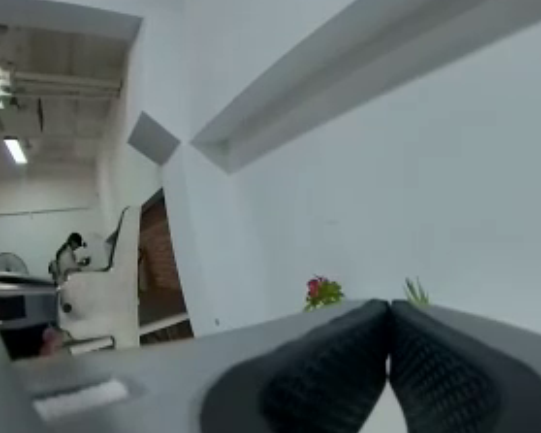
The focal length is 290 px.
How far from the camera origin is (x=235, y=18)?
889mm

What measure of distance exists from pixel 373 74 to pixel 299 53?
0.662 ft

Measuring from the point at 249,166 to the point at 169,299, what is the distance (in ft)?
4.519

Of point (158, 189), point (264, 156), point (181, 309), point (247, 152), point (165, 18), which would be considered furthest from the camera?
point (158, 189)

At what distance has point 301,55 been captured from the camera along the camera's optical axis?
0.701 m

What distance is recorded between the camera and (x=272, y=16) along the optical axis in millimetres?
715

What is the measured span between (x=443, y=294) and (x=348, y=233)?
31.2 cm

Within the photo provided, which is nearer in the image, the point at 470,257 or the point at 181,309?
the point at 470,257

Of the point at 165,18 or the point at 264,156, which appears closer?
the point at 264,156

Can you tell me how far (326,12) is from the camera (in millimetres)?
549

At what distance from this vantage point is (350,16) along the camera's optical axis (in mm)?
537

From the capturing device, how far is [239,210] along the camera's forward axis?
134.5 cm

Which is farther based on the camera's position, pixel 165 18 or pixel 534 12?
pixel 165 18

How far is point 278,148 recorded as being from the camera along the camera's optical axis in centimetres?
104.3

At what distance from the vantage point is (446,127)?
522mm

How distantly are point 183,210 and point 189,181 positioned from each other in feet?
0.477

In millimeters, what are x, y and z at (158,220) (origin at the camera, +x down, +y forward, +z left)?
(50, 2720, 980)

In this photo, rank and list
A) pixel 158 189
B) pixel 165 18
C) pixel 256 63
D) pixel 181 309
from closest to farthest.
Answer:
pixel 256 63
pixel 165 18
pixel 181 309
pixel 158 189

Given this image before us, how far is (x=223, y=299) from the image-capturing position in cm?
129.9

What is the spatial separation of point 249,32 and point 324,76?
0.278 meters

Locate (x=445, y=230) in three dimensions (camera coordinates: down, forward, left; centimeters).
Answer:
(4.4, 57.2, -37.5)

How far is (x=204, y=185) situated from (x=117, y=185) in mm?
2847

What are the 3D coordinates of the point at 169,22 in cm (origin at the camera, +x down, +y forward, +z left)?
(-91.0, 133.3, 56.9)
